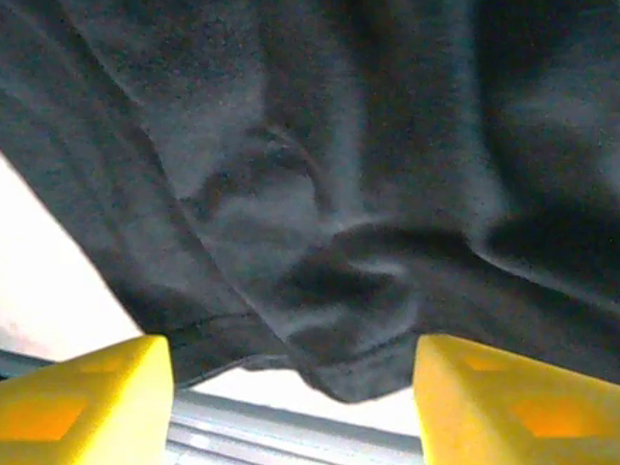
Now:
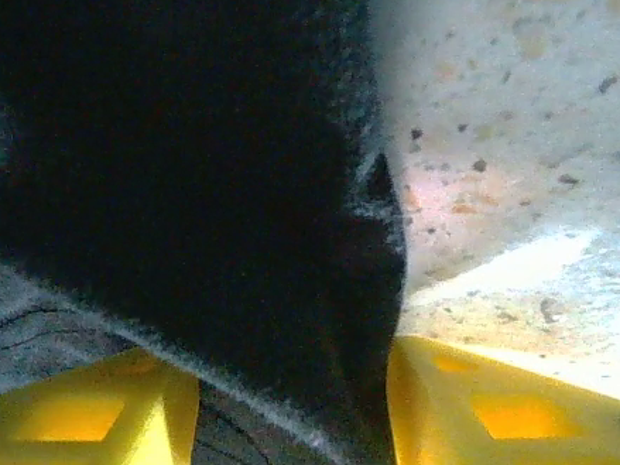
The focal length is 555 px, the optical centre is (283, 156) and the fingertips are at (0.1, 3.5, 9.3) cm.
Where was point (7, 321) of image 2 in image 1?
[396, 338]
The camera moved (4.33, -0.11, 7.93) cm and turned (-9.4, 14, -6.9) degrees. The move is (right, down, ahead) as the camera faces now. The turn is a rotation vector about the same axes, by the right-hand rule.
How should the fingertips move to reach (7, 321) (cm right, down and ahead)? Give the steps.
Same point in image 1: (396, 338)
Lens distortion: small
With the camera's turn undone = (396, 338) rotated by (9.4, -14, 6.9) degrees = (241, 243)
Disparity in x = 241 - 7 = 234 px
Pixels from centre = 241 - 283 = -42 px
Depth = (focal length * move right - pixels from centre * move ahead) / disparity = (555 * 4.33 - (-42) * 7.93) / 234 = (2403.15 - (-333.06)) / 234 = 2736.21 / 234 = 11.7 cm
Right of the camera = (x - centre x) * depth / focal length = (7 - 283) * 11.7 / 555 = -5.8 cm
Down from the camera = (y - centre y) * depth / focal length = (321 - 156) * 11.7 / 555 = 3.5 cm
Offset = (right, down, depth) - fingertips = (-5.8, 3.5, 11.7) - (0.1, 3.5, 9.3) = (-5.9, 0.0, 2.4) cm
Between the fingers? no
